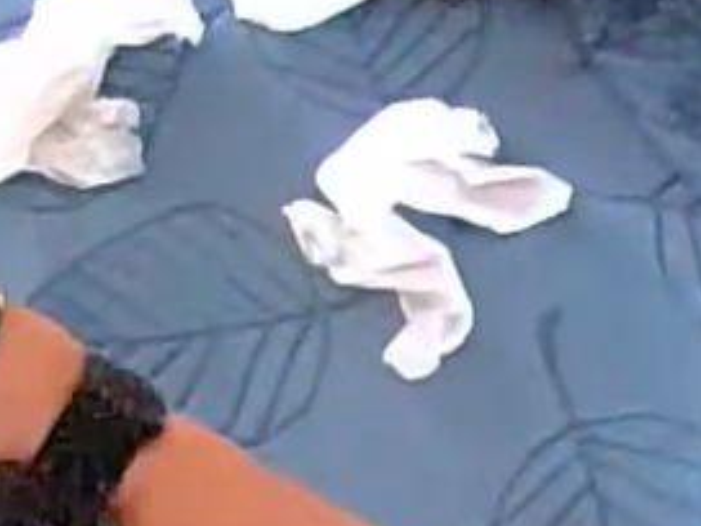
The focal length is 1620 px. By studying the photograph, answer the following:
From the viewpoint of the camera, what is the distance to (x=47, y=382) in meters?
0.385

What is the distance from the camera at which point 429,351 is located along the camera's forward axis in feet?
2.042

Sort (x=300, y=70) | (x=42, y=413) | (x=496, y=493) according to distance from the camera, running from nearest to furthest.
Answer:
(x=42, y=413), (x=496, y=493), (x=300, y=70)

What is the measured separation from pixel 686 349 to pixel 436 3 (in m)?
0.176

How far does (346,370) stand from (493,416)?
0.190 ft

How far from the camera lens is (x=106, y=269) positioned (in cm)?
63.3

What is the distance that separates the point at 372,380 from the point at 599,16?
18.7 cm

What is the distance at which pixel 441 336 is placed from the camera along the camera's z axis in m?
0.622

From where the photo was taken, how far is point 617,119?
676mm

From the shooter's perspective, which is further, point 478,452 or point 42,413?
point 478,452

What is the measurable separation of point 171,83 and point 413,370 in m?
0.154

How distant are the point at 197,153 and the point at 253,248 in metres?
0.047

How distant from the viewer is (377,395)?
0.622 meters

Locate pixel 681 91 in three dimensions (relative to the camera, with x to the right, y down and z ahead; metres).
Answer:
(0.135, -0.070, 0.676)

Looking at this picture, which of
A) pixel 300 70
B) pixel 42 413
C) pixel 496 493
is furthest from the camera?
pixel 300 70

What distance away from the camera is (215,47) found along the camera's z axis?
676 mm

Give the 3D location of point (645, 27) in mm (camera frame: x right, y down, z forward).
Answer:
(122, -98, 684)

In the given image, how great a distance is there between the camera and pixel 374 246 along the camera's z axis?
62.5 cm

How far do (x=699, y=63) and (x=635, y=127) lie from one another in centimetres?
3.7

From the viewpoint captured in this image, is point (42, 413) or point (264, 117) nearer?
point (42, 413)

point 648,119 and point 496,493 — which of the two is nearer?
point 496,493

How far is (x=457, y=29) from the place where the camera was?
68.6 centimetres

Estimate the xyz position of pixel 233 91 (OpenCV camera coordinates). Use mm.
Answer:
(-48, -71, 667)
